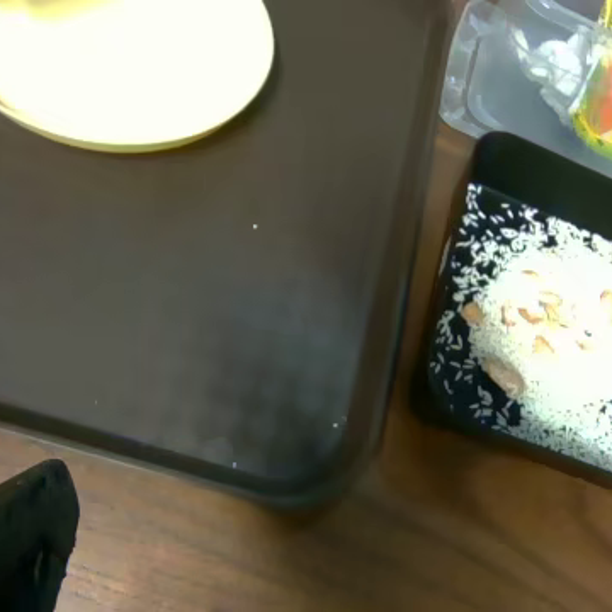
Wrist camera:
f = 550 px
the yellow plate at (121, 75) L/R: Left.
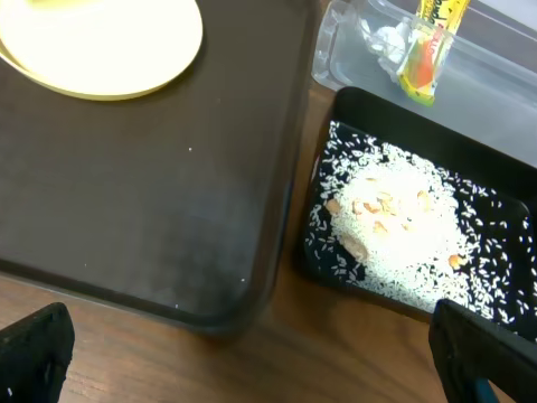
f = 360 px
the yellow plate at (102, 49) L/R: Left.
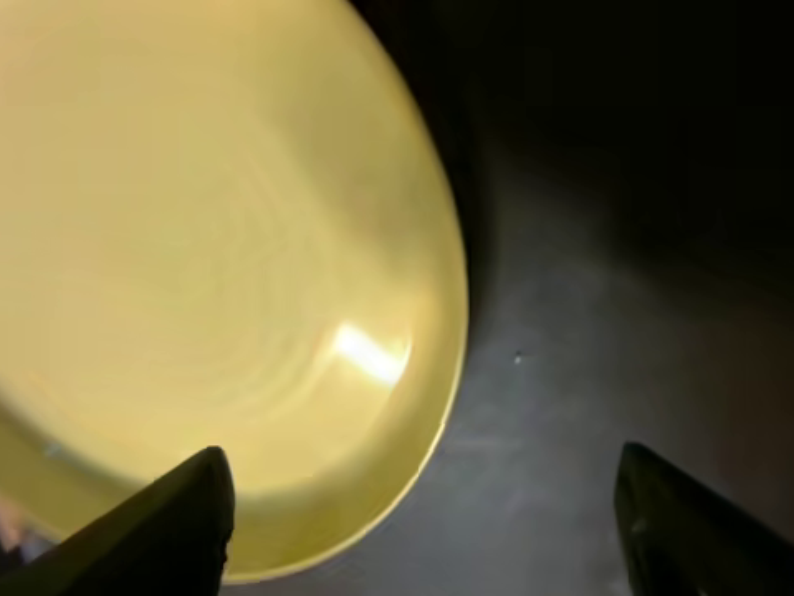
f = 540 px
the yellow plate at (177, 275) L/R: Left.
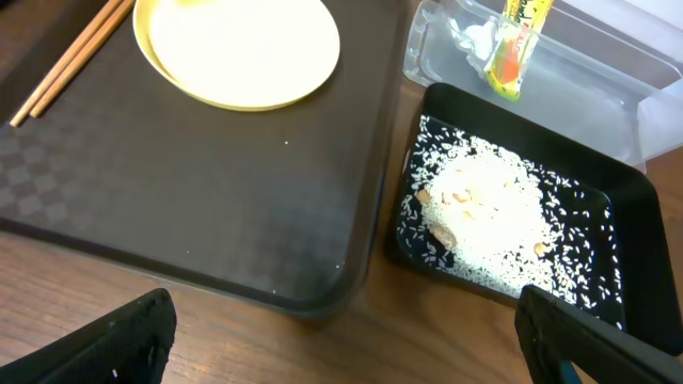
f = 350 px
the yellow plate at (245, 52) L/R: Left.
